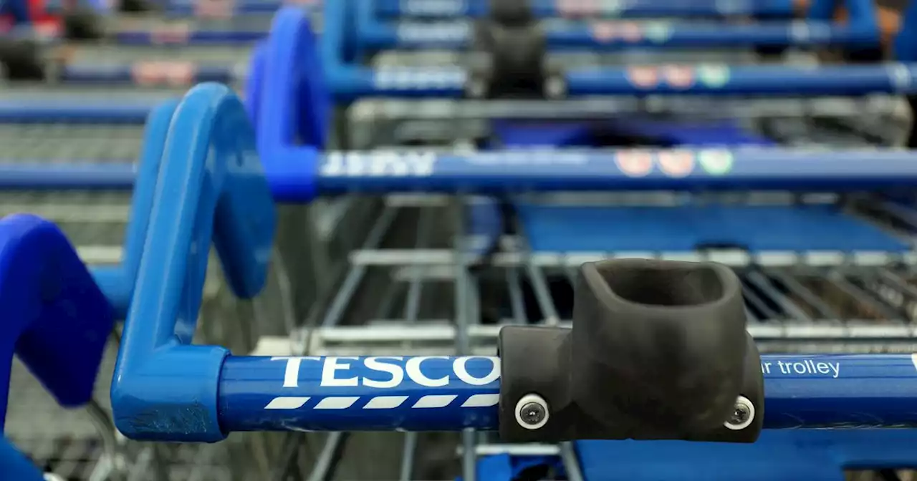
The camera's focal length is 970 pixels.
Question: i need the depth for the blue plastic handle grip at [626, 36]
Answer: 95.5 cm.

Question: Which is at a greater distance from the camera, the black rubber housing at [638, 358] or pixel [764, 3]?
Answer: It's pixel [764, 3].

